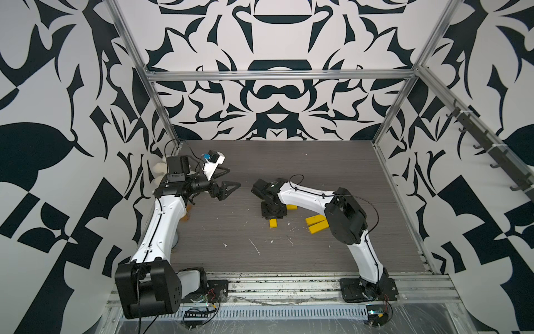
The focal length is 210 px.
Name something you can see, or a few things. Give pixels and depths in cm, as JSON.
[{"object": "aluminium left frame post", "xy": [118, 20], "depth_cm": 76.1}, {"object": "aluminium rail front", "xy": [422, 290], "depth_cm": 77.4}, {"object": "aluminium horizontal frame bar", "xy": [193, 75], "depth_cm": 94.9}, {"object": "aluminium corner frame post", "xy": [444, 23], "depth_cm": 77.8}]
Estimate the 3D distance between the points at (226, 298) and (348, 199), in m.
0.55
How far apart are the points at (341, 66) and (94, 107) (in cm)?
95.9
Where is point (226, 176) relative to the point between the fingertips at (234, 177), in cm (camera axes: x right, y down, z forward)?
-3.2, -0.3, 1.6
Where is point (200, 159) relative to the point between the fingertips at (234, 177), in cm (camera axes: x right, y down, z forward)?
-8.8, -6.2, -11.5
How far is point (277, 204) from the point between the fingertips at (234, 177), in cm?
18.1
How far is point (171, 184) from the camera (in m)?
0.58
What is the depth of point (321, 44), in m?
0.86
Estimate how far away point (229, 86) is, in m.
1.01
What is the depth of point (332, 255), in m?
0.84
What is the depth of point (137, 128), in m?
0.91
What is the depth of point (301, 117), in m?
1.14
